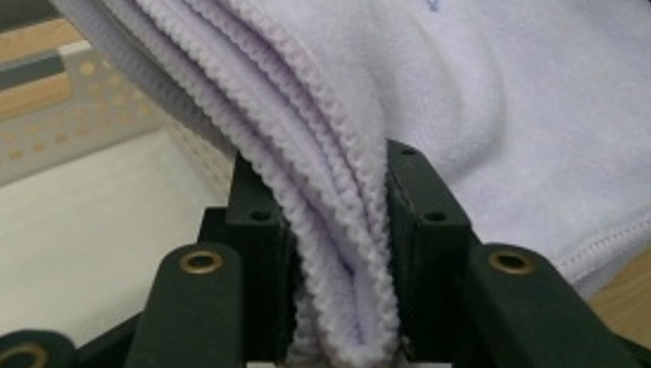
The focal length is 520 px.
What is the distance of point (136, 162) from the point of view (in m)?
0.36

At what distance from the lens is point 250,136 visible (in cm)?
8.7

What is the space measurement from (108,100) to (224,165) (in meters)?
0.11

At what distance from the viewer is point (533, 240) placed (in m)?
0.12

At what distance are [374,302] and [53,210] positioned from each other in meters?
0.30

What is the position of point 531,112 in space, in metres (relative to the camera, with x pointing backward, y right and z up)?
(-0.137, 0.052, 0.019)

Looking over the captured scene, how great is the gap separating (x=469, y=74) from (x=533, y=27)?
40 mm

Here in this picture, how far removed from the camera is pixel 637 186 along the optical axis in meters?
0.13

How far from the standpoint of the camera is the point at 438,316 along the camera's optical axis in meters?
0.08

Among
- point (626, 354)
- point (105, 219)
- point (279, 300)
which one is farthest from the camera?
point (105, 219)

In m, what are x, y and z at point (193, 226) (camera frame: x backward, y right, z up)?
(-0.330, -0.086, -0.028)

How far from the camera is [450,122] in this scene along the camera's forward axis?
11.6 cm

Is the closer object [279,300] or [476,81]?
[279,300]

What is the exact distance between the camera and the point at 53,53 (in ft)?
0.99

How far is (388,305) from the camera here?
0.09 meters

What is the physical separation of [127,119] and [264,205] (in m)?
0.31

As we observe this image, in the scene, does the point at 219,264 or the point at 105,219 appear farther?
the point at 105,219

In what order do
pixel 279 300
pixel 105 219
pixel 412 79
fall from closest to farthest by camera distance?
pixel 279 300 < pixel 412 79 < pixel 105 219

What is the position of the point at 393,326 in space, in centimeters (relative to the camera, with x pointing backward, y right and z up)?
(-8.4, 1.0, -2.2)

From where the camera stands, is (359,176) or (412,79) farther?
(412,79)

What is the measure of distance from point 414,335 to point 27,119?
0.32 meters

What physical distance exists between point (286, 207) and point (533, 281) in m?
0.04

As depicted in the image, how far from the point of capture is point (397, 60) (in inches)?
4.46
